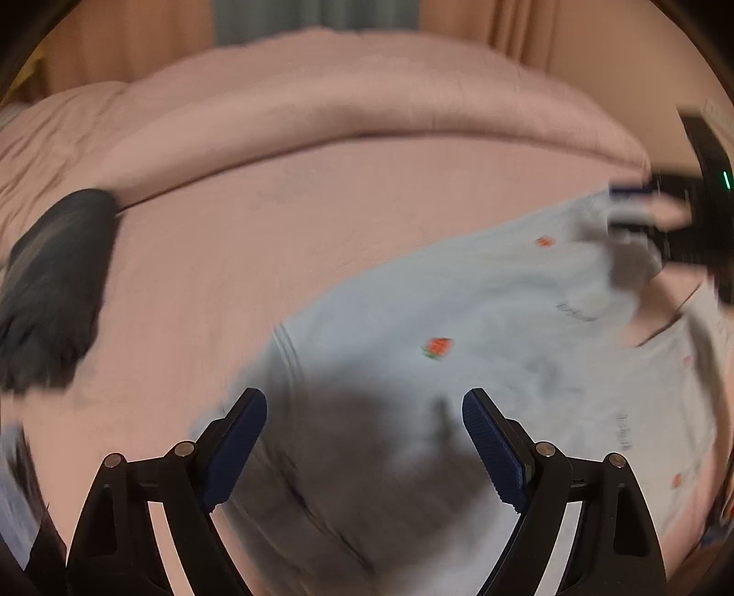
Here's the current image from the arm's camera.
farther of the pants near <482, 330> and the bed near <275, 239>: the bed
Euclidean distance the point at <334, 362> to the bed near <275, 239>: 0.116 meters
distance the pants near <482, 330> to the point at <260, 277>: 0.151 meters
